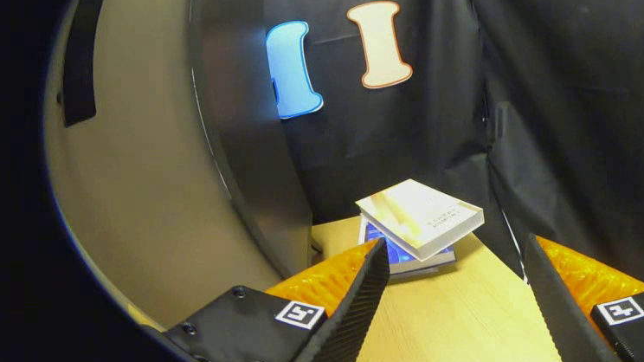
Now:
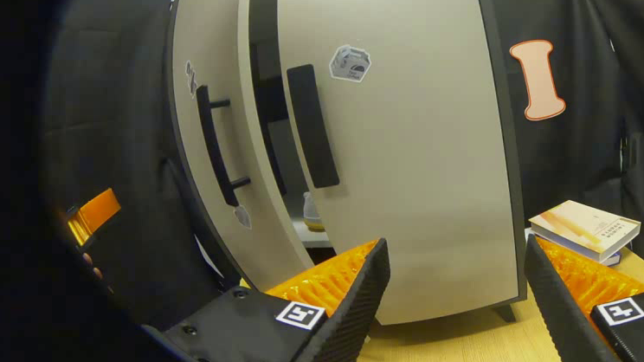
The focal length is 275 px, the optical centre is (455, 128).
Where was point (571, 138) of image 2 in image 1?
[426, 110]
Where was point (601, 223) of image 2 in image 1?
[432, 209]
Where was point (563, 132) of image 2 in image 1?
[416, 102]
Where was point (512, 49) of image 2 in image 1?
[350, 12]
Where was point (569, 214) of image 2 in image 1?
[400, 196]
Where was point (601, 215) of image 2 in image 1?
[437, 198]
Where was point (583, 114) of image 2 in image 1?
[439, 81]
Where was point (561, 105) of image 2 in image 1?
[406, 70]
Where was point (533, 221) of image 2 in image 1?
[361, 204]
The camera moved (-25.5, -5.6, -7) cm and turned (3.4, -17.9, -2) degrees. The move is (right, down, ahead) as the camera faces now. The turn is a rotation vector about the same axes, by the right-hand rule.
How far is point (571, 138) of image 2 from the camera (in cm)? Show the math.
Same point in image 1: (426, 110)
Lens distortion: too large to triangulate
Depth by eye ~ 92.9 cm
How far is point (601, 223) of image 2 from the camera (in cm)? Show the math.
Same point in image 1: (432, 209)
Lens distortion: too large to triangulate
Depth by eye ~ 58.7 cm
